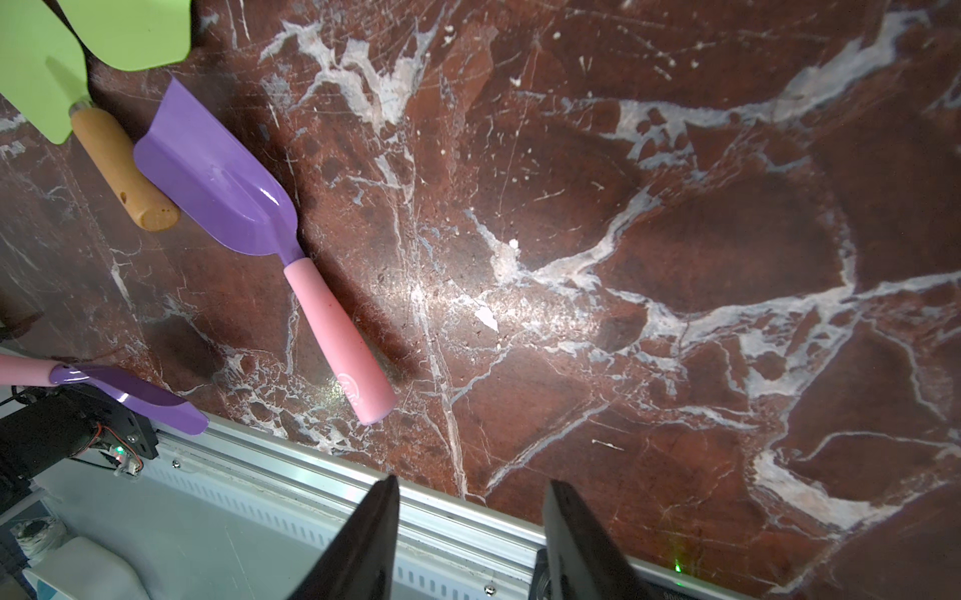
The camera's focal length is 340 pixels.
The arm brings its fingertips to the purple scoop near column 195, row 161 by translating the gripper 0.158 m to the left, 0.069 m up and 0.142 m forward.
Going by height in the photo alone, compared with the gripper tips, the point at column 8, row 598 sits lower.
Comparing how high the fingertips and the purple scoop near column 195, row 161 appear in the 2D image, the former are lower.
